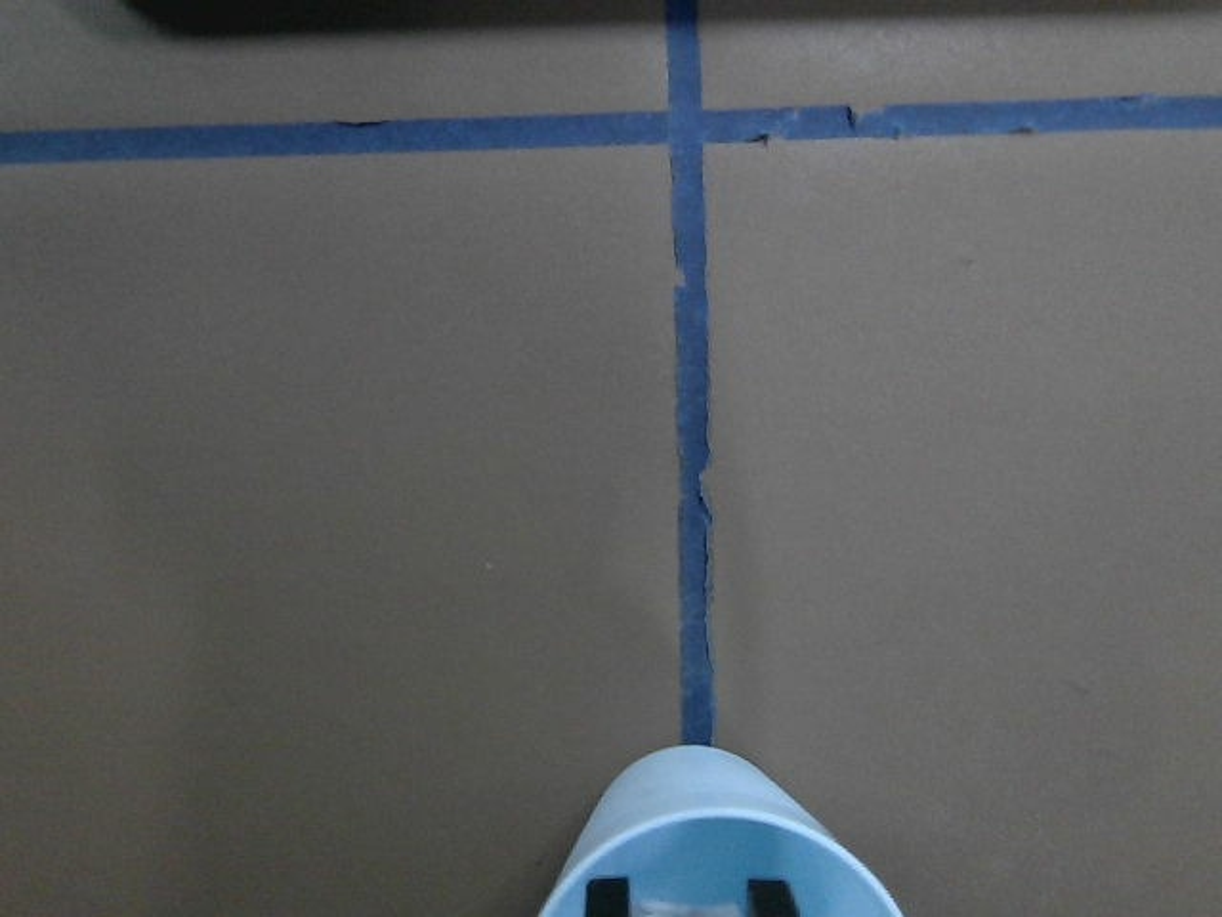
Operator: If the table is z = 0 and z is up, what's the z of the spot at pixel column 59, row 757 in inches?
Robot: It's 0.0 in up.
